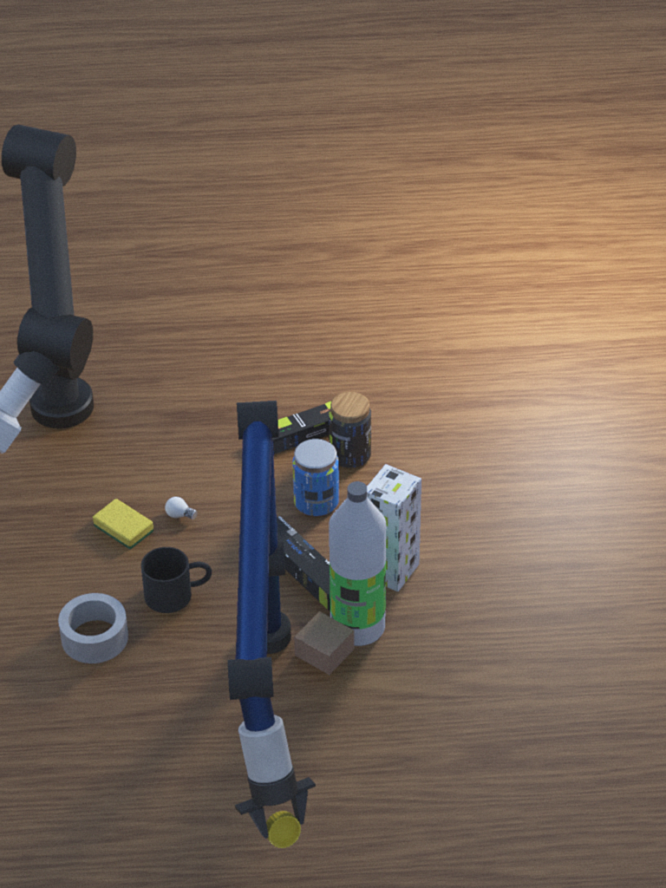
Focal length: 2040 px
How far off is the bulb at [179, 508] from whoever took this picture? Answer: 11.3 ft
Not the pixel distance, the real one: how far is the bulb at [179, 508] from the sponge at [123, 524]? Answer: 0.3 ft
depth of the bottle at [358, 565] Answer: 10.3 ft
Depth to the jar at [350, 428], please. Answer: 11.4 ft
What's the camera's distance to the sponge at [123, 524]? Answer: 11.2 ft
What depth does the camera see the spot at pixel [620, 428] at? Answer: 11.9 ft
What's the range from the camera to the spot at pixel [610, 767]? Answer: 10.1 ft
In three-dimensional space, how far apart are the jar at [350, 428] and the bottle at [358, 565]? Answer: 1.4 ft
